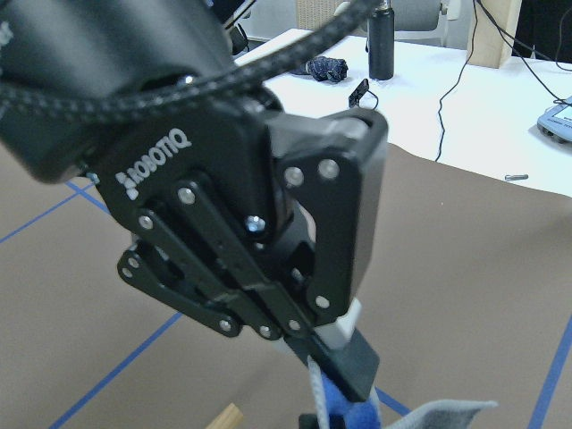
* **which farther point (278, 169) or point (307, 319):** Point (307, 319)
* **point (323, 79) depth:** 124.1 centimeters
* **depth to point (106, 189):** 13.5 centimeters
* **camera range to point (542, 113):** 90.0 centimeters
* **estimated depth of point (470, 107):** 100.8 centimeters
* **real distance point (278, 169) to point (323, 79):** 120.6 centimeters
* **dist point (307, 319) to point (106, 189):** 7.8 centimeters
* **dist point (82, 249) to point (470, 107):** 90.8 centimeters
